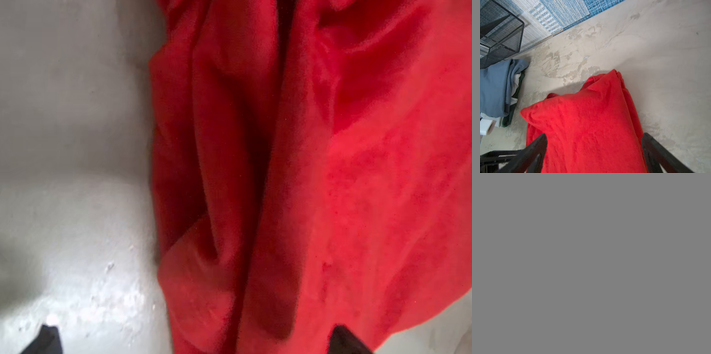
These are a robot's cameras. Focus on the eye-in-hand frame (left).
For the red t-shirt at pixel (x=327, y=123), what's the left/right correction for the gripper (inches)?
right: 1.4 in
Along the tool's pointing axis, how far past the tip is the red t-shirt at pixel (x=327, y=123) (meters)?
0.020 m
